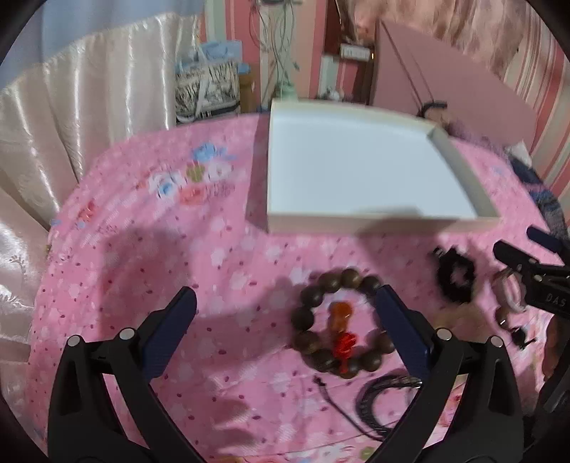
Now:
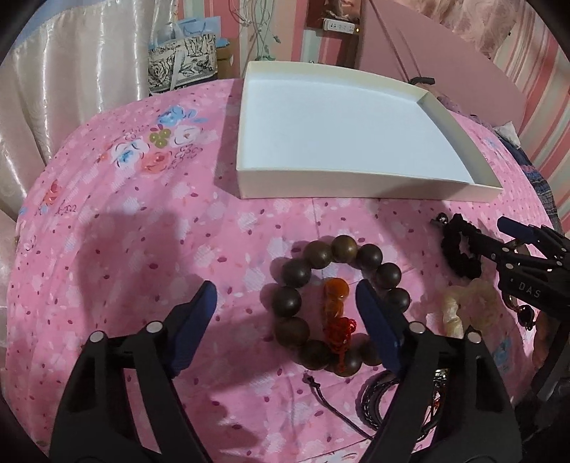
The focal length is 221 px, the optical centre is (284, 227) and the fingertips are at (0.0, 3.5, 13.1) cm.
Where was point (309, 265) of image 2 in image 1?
[323, 290]
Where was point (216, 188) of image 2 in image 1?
[248, 223]
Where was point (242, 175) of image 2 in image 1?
[271, 216]
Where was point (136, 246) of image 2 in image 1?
[180, 269]
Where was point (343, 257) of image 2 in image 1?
[349, 286]
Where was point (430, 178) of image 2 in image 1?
[431, 216]
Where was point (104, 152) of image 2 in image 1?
[142, 179]
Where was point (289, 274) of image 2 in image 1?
[306, 297]
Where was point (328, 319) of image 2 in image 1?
[335, 333]
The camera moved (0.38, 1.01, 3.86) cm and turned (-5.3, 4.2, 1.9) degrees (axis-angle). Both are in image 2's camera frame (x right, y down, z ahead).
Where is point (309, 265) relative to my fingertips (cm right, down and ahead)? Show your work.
Same point in image 1: (323, 290)
Lens distortion: small
Without the rotation = (323, 290) rotated by (5.3, -4.2, -1.9) degrees = (307, 267)
Shift in x = 307 - 309 = -2 px, too small to triangulate
Depth ≈ 14.0 cm
Right of the camera = (x - centre x) × depth / focal length = (309 - 284) × 14.0 / 221 = 1.6 cm
Down from the camera = (y - centre y) × depth / focal length = (265 - 227) × 14.0 / 221 = 2.4 cm
Offset = (right, down, depth) - fingertips = (1.6, 2.4, 14.0) - (0.0, 3.5, 13.1) = (1.6, -1.1, 0.9) cm
Would closing now pinch that exact spot? maybe
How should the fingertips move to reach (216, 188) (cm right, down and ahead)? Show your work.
Same point in image 1: (248, 223)
Lens distortion: too large to triangulate
Depth ≈ 17.4 cm
Right of the camera ≈ -5.6 cm
Down from the camera ≈ -3.2 cm
Offset = (right, down, depth) - fingertips = (-5.6, -3.2, 17.4) - (0.0, 3.5, 13.1) = (-5.6, -6.7, 4.3) cm
Would closing now pinch that exact spot? no
